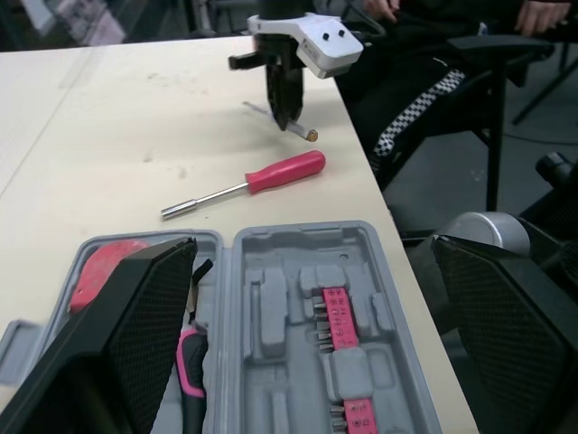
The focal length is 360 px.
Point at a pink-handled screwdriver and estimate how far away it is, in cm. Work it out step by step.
Position in the image: (292, 169)
Endpoints: (161, 214), (324, 158)
Size in pixels = √((324 − 161)² + (214 − 158)²) = 172 px
Physical size ≈ 16.9 cm
Depth = focal length × physical size / size in pixels = 360 × 16.9 / 172 = 35.4 cm
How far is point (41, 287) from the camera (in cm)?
29.5
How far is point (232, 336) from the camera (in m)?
0.235
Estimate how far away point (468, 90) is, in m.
0.909
